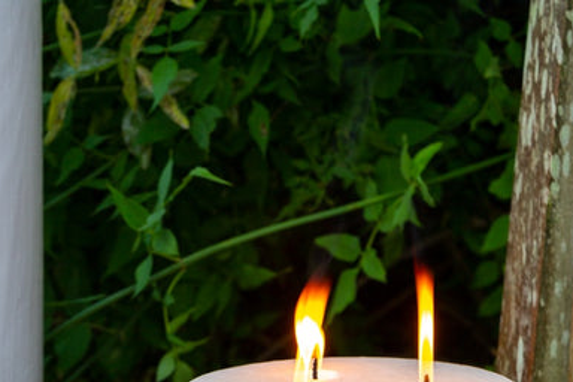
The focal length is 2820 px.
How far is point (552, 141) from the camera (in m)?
2.052
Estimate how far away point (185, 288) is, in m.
2.394
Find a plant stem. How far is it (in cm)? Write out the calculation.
Pixel: (260, 235)
Opposite edges: (45, 337), (506, 154)
Span in the image = √((506 − 45)² + (337 − 154)²) = 496 px
Actual span ≈ 39.7 cm
Distance from the camera = focal length × actual span ÷ span in the image = 2820 × 39.7 ÷ 496 = 225.7 cm
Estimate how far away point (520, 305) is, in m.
2.090
